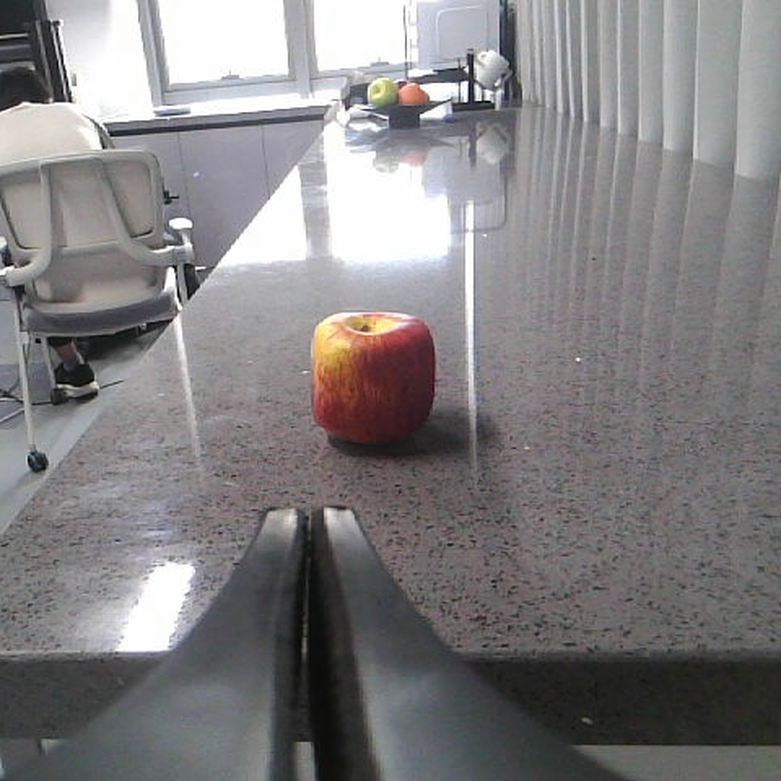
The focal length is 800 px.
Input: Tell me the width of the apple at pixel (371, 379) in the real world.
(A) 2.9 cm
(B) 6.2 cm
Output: B
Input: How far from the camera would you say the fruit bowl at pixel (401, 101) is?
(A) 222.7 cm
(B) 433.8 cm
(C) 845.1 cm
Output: A
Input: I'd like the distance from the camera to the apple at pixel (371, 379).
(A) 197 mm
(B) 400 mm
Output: B
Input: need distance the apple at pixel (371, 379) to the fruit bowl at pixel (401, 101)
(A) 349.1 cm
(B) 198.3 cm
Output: B
